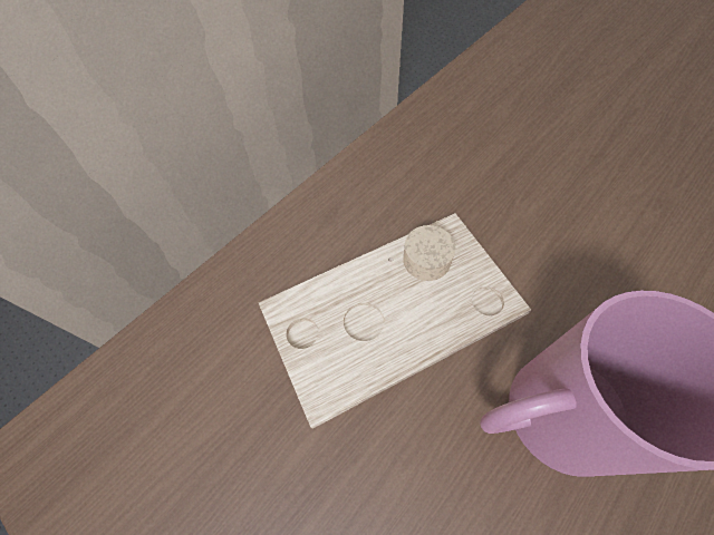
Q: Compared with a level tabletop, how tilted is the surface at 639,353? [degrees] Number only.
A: 90
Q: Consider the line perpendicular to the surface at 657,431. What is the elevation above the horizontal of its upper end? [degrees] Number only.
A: 0
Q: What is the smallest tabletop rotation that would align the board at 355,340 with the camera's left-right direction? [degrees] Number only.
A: 27
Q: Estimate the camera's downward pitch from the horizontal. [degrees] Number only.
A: 61
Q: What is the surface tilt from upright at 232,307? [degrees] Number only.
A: 90
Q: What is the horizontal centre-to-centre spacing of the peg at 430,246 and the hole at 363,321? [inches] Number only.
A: 3
